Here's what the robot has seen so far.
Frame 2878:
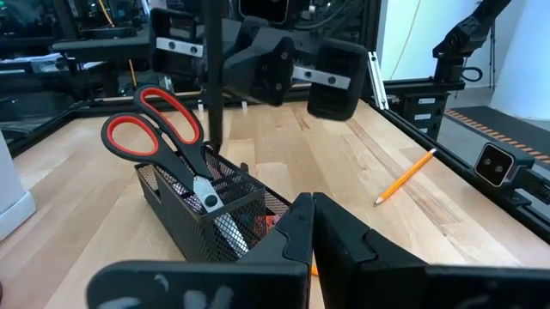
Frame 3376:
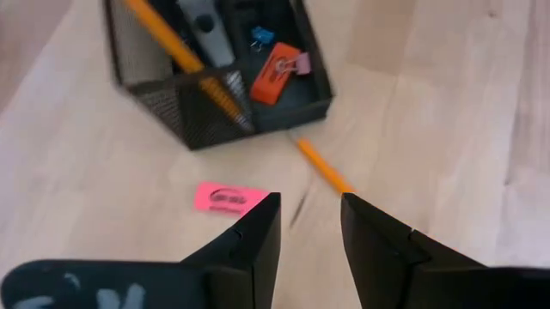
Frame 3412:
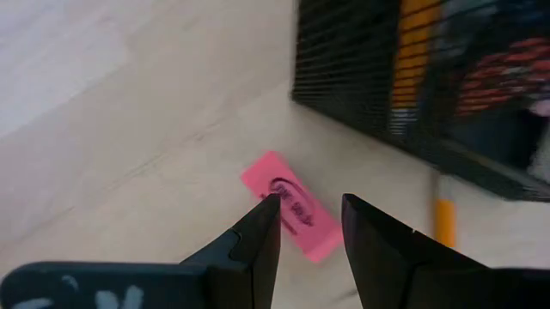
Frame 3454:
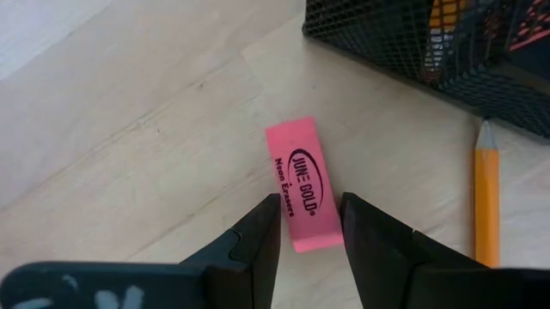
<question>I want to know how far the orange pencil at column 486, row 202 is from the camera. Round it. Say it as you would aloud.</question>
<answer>Ten centimetres</answer>
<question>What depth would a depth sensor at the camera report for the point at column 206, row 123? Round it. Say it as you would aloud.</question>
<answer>Twelve centimetres</answer>
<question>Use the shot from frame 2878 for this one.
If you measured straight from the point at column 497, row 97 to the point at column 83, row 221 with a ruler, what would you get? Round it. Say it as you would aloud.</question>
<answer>Four hundred three centimetres</answer>
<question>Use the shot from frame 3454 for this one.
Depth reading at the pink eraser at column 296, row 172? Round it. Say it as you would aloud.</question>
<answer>Eleven centimetres</answer>
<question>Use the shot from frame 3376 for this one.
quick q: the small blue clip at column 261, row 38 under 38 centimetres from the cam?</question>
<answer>Yes</answer>
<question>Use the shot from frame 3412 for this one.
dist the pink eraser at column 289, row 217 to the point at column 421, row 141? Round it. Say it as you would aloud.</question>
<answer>Six centimetres</answer>
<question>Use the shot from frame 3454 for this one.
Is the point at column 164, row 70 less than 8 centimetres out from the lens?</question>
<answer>No</answer>
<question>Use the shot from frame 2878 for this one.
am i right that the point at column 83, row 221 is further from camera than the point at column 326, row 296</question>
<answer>Yes</answer>
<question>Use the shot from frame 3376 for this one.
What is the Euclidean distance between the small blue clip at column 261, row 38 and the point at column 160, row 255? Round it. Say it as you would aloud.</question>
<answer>Eighteen centimetres</answer>
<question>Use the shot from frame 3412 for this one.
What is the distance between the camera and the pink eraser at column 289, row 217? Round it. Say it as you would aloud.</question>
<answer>Twelve centimetres</answer>
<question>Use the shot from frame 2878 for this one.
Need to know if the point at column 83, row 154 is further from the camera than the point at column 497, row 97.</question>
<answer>No</answer>
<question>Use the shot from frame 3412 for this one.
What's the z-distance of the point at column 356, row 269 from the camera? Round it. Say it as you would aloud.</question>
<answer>Nine centimetres</answer>
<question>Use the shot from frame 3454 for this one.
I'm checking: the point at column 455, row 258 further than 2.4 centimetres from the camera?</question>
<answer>Yes</answer>
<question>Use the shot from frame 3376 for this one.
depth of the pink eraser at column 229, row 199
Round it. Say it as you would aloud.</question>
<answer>Twenty centimetres</answer>
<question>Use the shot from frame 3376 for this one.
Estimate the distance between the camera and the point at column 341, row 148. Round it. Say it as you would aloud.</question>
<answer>Twenty-one centimetres</answer>
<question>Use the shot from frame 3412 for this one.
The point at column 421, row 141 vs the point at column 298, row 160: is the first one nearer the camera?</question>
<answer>Yes</answer>
